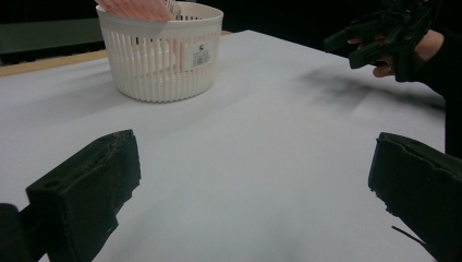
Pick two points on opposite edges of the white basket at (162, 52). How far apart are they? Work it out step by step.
True size ≈ 13.5 cm
Edges: (108, 55), (217, 49)
Size in the image = √((217 − 108)² + (55 − 49)²) = 109 px
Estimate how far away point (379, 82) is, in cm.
46.6
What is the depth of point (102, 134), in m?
0.244
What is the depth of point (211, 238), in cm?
16.7
